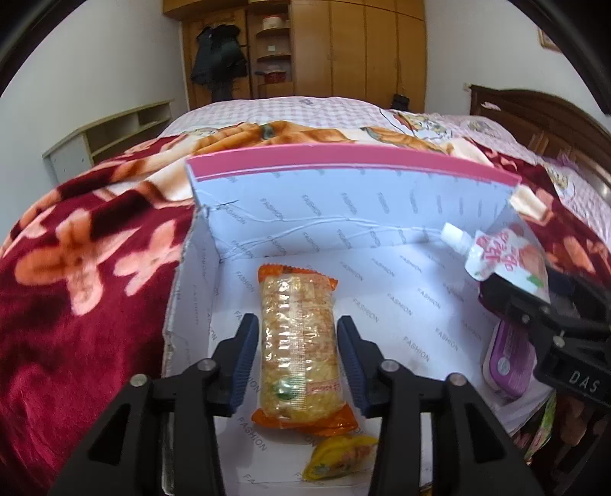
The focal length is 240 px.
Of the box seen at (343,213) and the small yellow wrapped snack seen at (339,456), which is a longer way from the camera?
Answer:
the box
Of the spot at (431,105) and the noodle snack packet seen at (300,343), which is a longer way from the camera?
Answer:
the spot at (431,105)
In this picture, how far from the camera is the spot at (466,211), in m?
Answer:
0.164 m
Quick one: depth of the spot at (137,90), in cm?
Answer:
133.5 cm
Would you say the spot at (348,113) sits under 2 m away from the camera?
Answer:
yes
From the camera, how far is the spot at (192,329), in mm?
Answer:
115 mm
